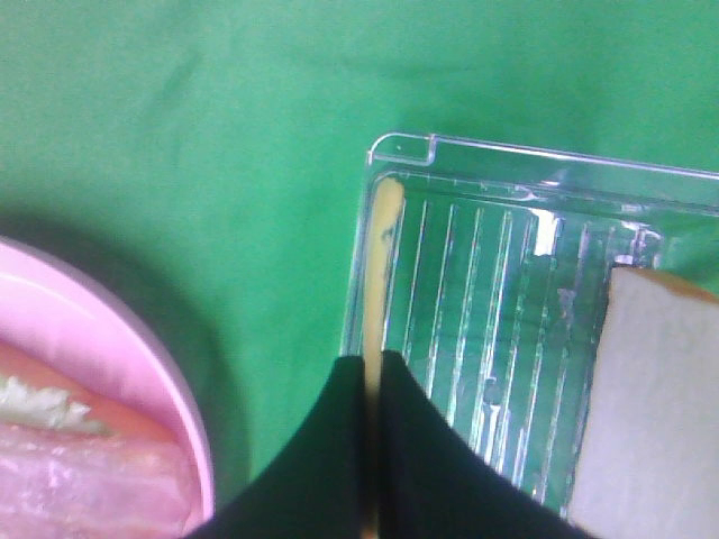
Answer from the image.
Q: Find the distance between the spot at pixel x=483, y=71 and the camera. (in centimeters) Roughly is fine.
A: ~22 cm
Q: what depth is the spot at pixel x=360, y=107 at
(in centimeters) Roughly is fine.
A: ~22 cm
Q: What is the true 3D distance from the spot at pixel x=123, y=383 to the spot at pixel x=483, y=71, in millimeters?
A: ~188 mm
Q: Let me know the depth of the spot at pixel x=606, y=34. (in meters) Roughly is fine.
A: ~0.22 m
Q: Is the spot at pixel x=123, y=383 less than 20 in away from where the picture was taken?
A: yes
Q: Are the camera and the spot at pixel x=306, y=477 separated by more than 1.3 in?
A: yes
